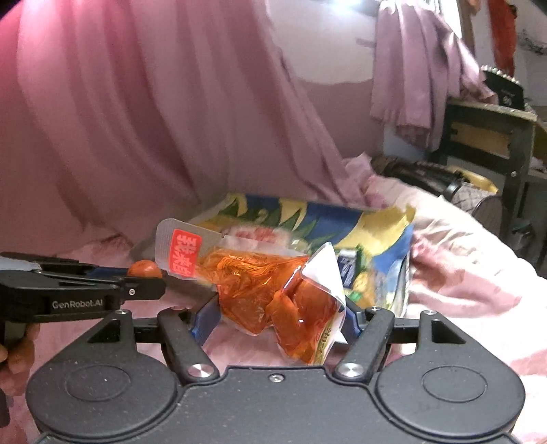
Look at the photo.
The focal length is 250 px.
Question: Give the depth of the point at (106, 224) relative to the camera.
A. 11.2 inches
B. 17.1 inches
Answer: B

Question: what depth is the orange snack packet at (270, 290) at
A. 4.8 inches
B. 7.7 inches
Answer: A

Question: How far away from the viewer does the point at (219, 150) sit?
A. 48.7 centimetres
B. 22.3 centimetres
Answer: A

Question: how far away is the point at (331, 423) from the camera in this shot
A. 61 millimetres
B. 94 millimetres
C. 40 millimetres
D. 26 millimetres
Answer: C

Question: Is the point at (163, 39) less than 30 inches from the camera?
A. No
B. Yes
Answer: B

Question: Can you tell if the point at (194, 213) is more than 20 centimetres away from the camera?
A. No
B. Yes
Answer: B

